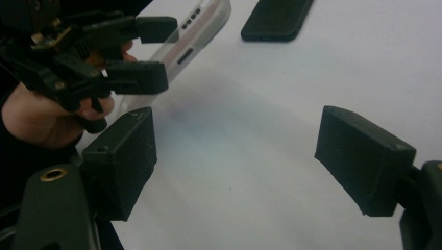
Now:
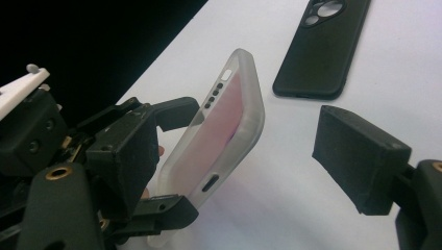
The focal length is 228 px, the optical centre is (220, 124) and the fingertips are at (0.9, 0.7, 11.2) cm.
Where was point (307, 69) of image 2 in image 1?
[271, 16]
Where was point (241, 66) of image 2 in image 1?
out of view
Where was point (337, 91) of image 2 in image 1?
[294, 32]
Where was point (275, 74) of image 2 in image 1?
[244, 22]
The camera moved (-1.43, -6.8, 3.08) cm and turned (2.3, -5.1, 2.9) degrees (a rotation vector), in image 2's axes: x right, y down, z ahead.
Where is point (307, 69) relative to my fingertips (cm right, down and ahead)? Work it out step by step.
Same point in image 1: (271, 16)
Lens distortion: small
Corrected for the turn = (271, 16) rotated by (-2.3, 5.1, -2.9) degrees = (286, 22)
Shift in y = 22 − 69 = -47 px
Pixels from centre = 22 − 124 = -102 px
Depth = (focal length × move down − pixels from centre × move ahead) ÷ shift = (228 × (-6.8) − (-102) × 3.08) ÷ (-47) = (-1550.4 − (-314.16)) ÷ (-47) = -1236.24 ÷ (-47) = 26.3 cm
Right of the camera = (x − centre x) × depth ÷ focal length = (307 − 220) × 26.3 ÷ 228 = 10.0 cm
Down from the camera = (y − centre y) × depth ÷ focal length = (69 − 124) × 26.3 ÷ 228 = -6.3 cm
Offset = (right, down, depth) − fingertips = (10.0, -6.3, 26.3) − (0.9, 0.7, 11.2) = (9.1, -7.0, 15.1) cm
Between the fingers? no
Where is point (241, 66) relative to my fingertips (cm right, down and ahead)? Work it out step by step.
Same point in image 1: out of view, so can't triangulate
Depth by eye ≈ 11.7 cm
Right of the camera = (x − centre x) × depth ÷ focal length = (241 − 220) × 11.7 ÷ 228 = 1.1 cm
Down from the camera = (y − centre y) × depth ÷ focal length = (66 − 124) × 11.7 ÷ 228 = -3.0 cm
Offset = (right, down, depth) − fingertips = (1.1, -3.0, 11.7) − (0.9, 0.7, 11.2) = (0.2, -3.7, 0.5) cm
Between the fingers? no
